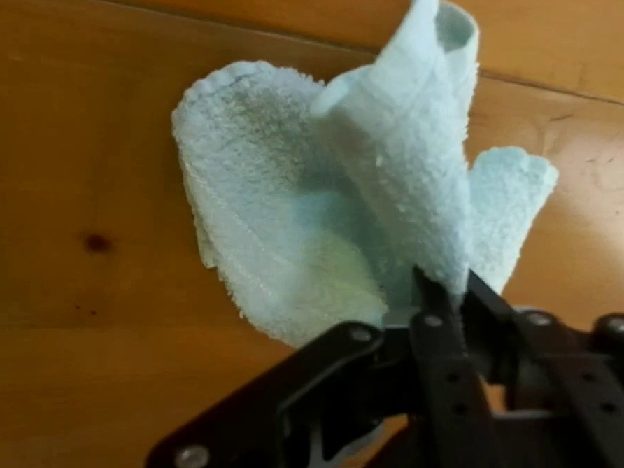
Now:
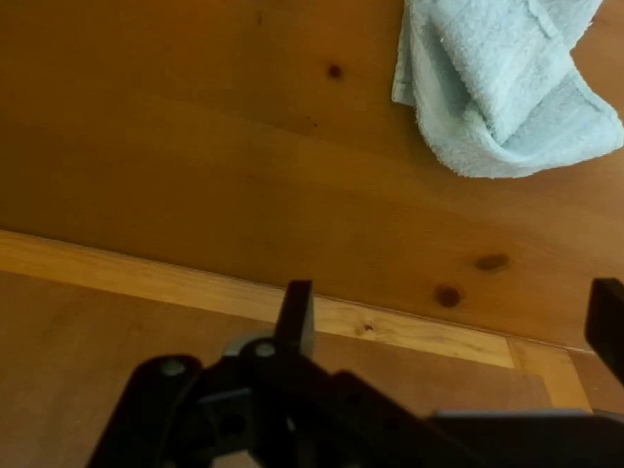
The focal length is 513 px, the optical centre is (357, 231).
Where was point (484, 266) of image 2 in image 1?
hidden
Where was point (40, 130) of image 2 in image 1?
out of view
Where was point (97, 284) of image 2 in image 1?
out of view
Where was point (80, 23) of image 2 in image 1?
out of view
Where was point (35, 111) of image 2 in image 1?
out of view
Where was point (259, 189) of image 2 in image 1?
[34, 403]
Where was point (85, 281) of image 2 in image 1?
out of view
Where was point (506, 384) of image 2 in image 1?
out of view
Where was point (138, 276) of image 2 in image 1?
out of view
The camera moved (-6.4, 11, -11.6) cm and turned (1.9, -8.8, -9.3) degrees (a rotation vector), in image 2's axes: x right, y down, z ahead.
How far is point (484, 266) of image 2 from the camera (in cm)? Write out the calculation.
Same point in image 1: hidden, so can't triangulate
Depth by eye ≈ 47.4 cm
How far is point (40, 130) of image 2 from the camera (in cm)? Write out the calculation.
Same point in image 1: out of view, so can't triangulate
Depth by eye ≈ 37.2 cm
